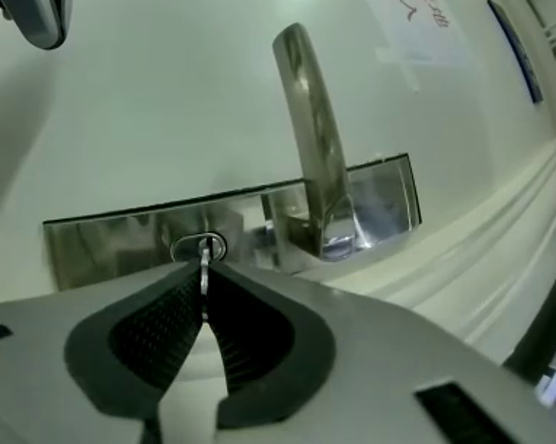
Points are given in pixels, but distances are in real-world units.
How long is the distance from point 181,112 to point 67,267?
0.515 feet

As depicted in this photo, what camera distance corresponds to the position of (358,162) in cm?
19.6

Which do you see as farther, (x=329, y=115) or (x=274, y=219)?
(x=274, y=219)

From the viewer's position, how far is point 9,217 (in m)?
0.102

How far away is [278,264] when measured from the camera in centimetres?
17.1

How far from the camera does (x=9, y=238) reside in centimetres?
10.4

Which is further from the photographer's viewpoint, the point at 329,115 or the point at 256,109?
the point at 256,109

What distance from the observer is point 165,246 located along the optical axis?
146 millimetres

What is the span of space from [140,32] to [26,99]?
0.423 feet

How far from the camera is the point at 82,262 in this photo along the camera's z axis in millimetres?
128

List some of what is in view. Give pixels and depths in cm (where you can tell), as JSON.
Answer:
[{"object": "plate", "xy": [101, 235], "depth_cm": 13.0}, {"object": "small metal key", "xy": [204, 270]}]

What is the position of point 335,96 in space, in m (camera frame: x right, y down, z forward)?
(0.058, -0.109, 0.185)

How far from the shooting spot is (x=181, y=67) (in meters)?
0.138

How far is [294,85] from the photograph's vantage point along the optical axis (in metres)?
0.106

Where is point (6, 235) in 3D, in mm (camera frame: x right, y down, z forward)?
(-224, 33, 102)

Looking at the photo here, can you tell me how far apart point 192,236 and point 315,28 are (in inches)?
8.90

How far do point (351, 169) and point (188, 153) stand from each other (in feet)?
0.448
